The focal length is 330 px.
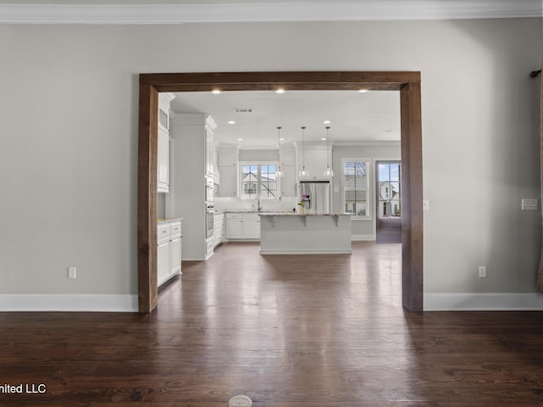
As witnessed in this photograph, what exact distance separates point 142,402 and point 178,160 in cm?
511

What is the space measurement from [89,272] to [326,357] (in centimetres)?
244

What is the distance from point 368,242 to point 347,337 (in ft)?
22.8

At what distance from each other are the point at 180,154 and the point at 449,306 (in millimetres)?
5074

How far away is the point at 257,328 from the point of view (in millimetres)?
2741

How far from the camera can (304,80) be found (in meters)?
3.21

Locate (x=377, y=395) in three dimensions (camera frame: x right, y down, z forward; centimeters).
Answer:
(57, 104, 177)

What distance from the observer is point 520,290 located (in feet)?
10.6

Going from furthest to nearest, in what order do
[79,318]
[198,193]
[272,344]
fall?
[198,193] > [79,318] > [272,344]

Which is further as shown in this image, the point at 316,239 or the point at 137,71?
the point at 316,239

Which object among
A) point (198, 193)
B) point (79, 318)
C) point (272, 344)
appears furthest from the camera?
point (198, 193)

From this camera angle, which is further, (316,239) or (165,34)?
(316,239)

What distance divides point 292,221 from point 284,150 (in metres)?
3.32

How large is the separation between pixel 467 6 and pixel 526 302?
9.65 ft

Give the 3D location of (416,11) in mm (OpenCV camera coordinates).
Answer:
(1419, -1877, 3209)

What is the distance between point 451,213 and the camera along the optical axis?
3.24 metres

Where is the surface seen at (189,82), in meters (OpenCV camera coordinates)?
(-0.81, -1.20, 3.22)

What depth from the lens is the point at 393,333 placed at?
2636 mm

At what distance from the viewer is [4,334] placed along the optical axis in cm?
261

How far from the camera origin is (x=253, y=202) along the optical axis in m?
10.1

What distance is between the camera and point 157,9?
10.5ft

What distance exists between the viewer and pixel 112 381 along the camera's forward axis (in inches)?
74.7

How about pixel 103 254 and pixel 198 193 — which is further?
pixel 198 193
